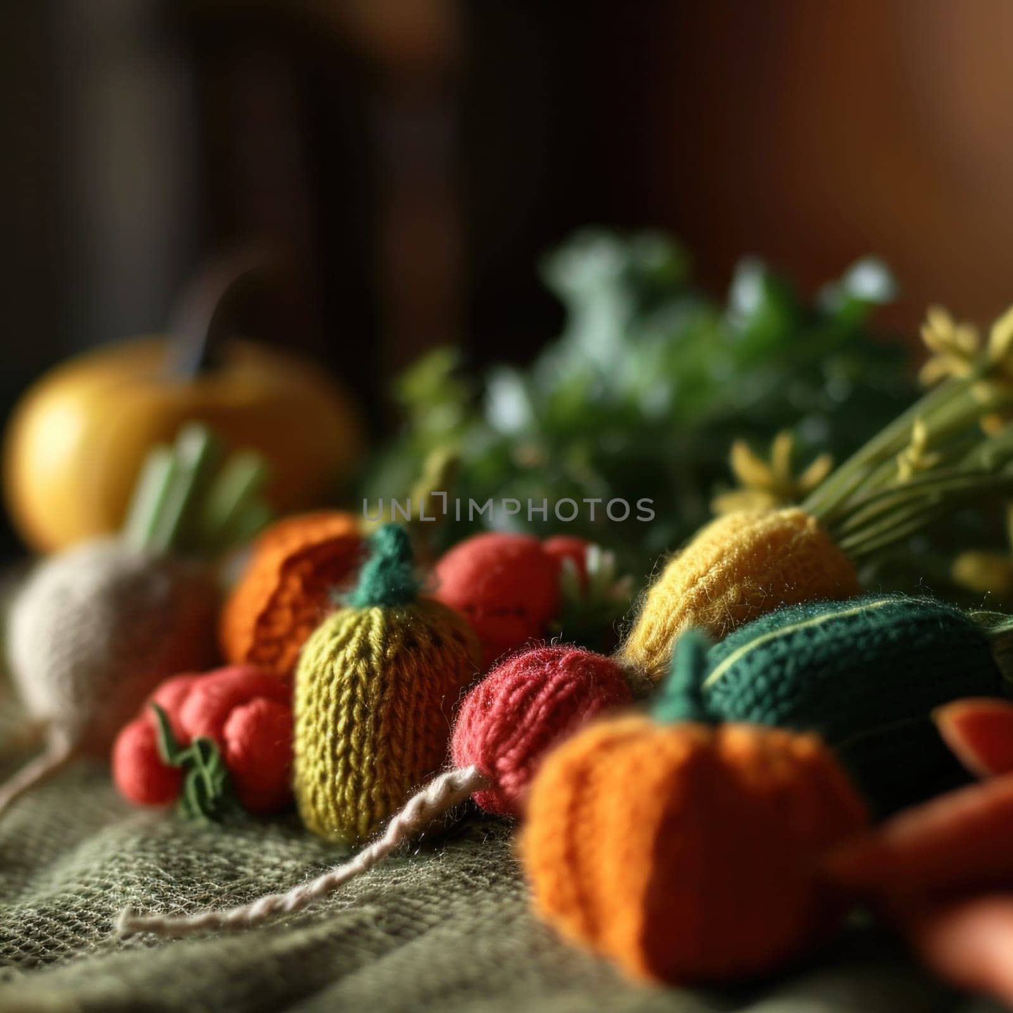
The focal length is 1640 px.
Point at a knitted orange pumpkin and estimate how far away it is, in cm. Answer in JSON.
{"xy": [689, 846], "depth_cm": 27.3}
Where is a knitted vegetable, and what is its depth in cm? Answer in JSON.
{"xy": [480, 767], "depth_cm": 32.9}
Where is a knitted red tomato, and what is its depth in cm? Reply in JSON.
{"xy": [533, 590], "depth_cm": 38.4}
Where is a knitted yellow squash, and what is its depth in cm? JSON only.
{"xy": [376, 695], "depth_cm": 34.3}
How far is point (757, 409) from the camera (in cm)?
52.0
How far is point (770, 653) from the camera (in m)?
0.316
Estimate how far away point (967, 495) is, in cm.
38.7
